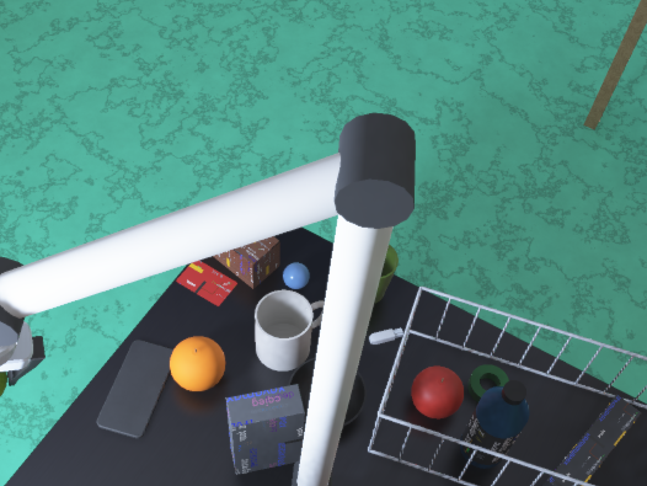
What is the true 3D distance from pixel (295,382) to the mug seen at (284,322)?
0.11 m
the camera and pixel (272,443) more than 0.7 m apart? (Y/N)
Y
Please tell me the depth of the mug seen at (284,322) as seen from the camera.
1.34 m
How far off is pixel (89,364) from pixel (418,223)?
0.93 m
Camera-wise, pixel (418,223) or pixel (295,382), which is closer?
pixel (295,382)
